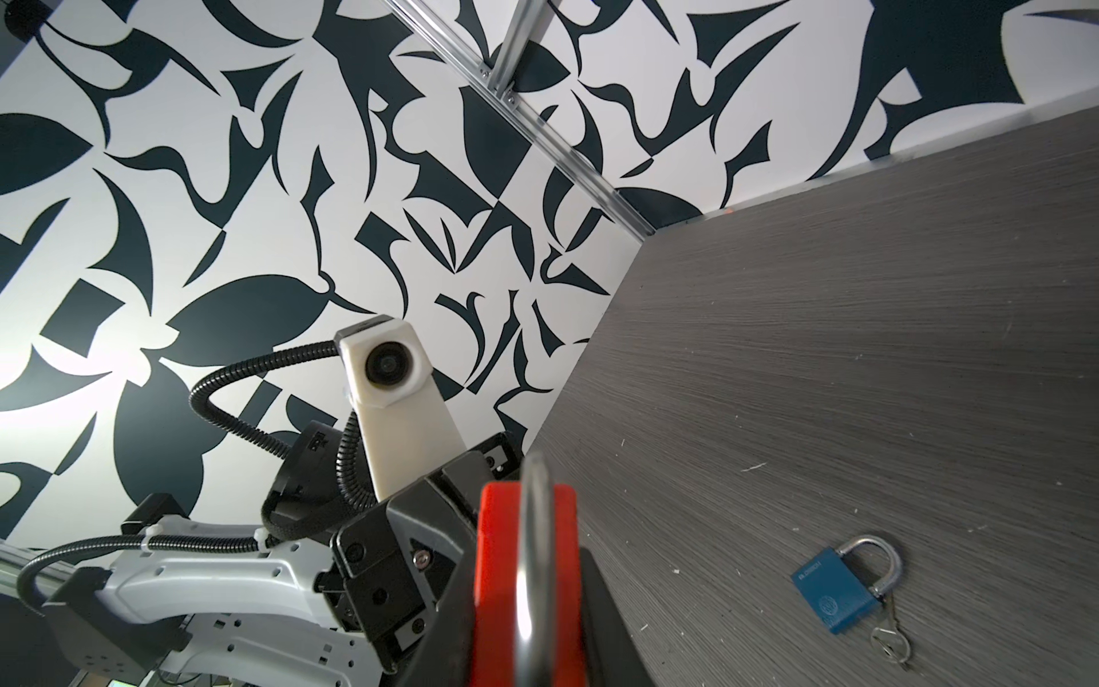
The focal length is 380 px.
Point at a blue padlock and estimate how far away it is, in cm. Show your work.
Pixel: (826, 583)
Edge pixels: (812, 607), (894, 547)
Apparent size = √((894 − 812)² + (607 − 547)²) = 102 px
True size ≈ 6.2 cm
Depth = focal length × true size ÷ apparent size = 380 × 6.2 ÷ 102 = 23.1 cm
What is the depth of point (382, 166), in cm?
68.9
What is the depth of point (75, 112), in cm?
55.6
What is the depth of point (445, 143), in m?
0.720
